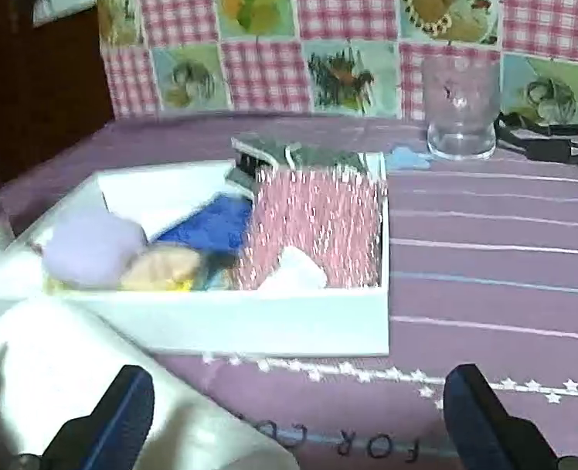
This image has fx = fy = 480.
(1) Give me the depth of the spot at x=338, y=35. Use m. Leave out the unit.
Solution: 0.546
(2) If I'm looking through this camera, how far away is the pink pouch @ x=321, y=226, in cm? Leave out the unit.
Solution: 26.2
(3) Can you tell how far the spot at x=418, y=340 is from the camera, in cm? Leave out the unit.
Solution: 23.5
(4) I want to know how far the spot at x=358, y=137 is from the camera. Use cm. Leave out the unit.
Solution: 53.1
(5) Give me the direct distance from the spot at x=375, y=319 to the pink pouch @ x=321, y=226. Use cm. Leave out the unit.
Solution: 6.7
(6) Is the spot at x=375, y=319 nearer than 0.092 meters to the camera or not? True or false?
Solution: false
